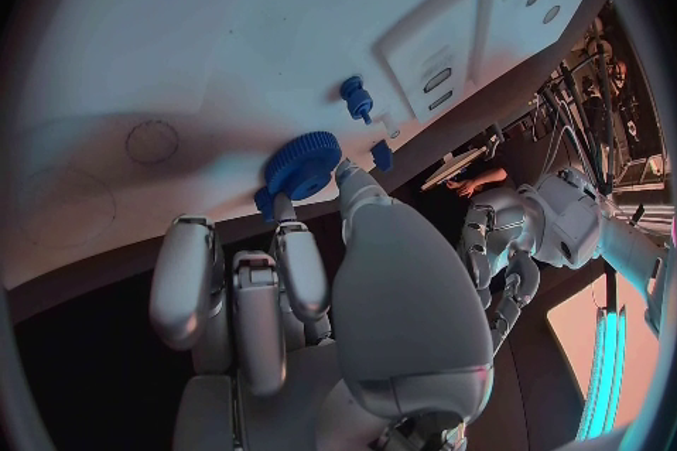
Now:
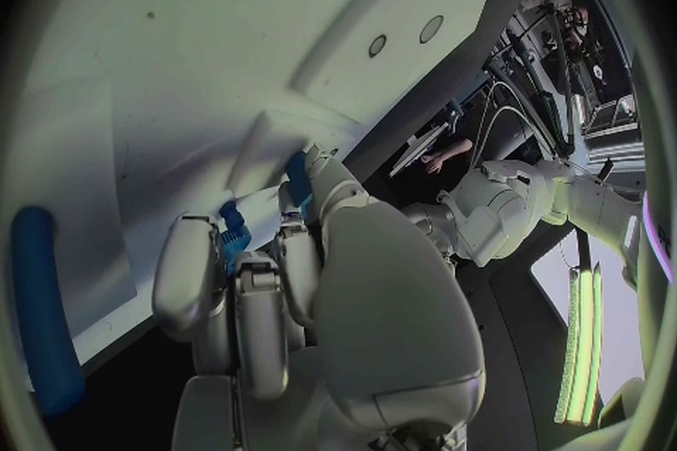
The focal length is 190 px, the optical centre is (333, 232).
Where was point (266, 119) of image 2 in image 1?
out of view
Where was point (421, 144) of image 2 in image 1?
[455, 165]
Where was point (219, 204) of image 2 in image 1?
[352, 69]
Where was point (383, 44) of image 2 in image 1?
[532, 2]
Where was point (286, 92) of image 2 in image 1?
out of view
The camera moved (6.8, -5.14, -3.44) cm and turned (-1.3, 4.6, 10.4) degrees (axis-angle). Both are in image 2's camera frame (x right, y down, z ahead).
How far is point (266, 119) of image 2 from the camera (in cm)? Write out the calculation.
Match in image 1: out of view, so can't triangulate
Estimated depth ≈ 8.2 cm
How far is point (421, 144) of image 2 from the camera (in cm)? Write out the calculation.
Match in image 1: (455, 165)
Lens distortion: too large to triangulate
Estimated depth ≈ 134.4 cm
